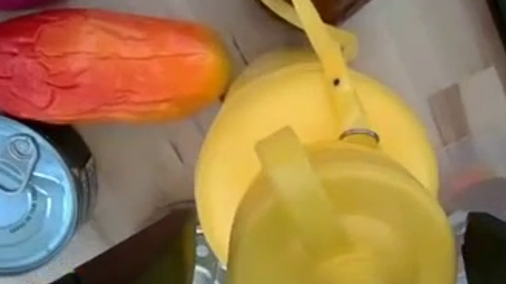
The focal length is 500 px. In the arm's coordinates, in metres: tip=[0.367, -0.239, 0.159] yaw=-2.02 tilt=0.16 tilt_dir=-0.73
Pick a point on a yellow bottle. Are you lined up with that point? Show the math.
Yellow bottle: at (324, 224)
Where the gripper would land: (331, 231)
Gap right in the image: about -0.005 m
Gap up in the image: about 0.010 m
Image right, in the arm's axes = (cos(yaw), sin(yaw)) = (cos(-2.02), sin(-2.02)) = (-0.434, -0.901)
Image up, in the arm's axes = (-sin(yaw), cos(yaw)) = (0.901, -0.434)
Move = gap right * image right + gap up * image up = -0.005 * (-0.434, -0.901) + 0.010 * (0.901, -0.434) = (0.011, 0.000) m
Target = tip + move = (0.367, -0.239) + (0.011, 0.000) = (0.378, -0.239) m
Length of the move = sqrt(0.011^2 + 0.000^2) = 0.011 m
Lined up (within 0.02 m)? 0.011 < 0.02, so yes
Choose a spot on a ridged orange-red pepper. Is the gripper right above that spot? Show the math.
Ridged orange-red pepper: at (77, 65)
Where the gripper would land: (331, 231)
Gap right in the image: about -0.093 m
Gap up in the image: about 0.030 m
Image right, in the arm's axes = (cos(yaw), sin(yaw)) = (cos(-2.02), sin(-2.02)) = (-0.434, -0.901)
Image up, in the arm's axes = (-sin(yaw), cos(yaw)) = (0.901, -0.434)
Move = gap right * image right + gap up * image up = -0.093 * (-0.434, -0.901) + 0.030 * (0.901, -0.434) = (0.067, 0.071) m
Target = tip + move = (0.367, -0.239) + (0.067, 0.071) = (0.434, -0.168) m
Length of the move = sqrt(0.067^2 + 0.071^2) = 0.098 m
Lined up (within 0.02 m)? 0.098 >= 0.02, so no
